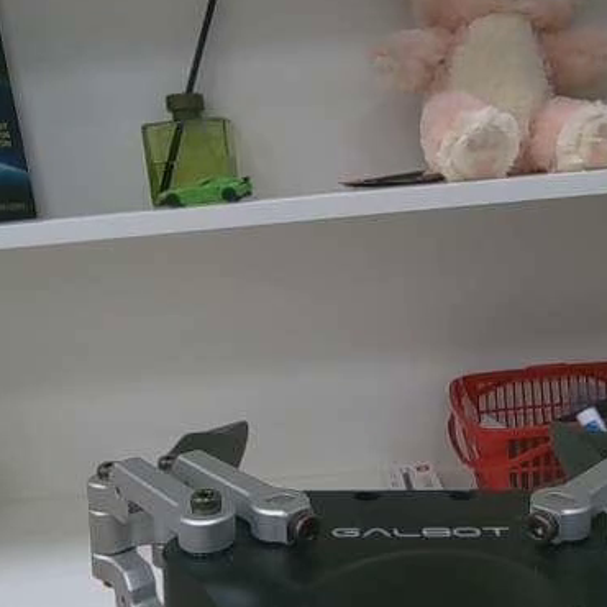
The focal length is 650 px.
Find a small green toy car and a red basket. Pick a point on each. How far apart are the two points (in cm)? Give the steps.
Small green toy car: pixel (223, 187), depth ~ 54.0 cm
Red basket: pixel (507, 456), depth ~ 60.4 cm
Offset in the image plane ~ 34.8 cm
Depth offset = 60.4 - 54.0 = 6.4 cm
Total distance = sqrt(offset in the image plane**2 + depth offset**2) = sqrt(34.8**2 + 6.4**2) = 35.4 cm
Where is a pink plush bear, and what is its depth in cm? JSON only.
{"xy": [492, 56], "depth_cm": 59.6}
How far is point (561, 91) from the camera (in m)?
0.633
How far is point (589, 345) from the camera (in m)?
0.762
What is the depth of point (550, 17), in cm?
62.2
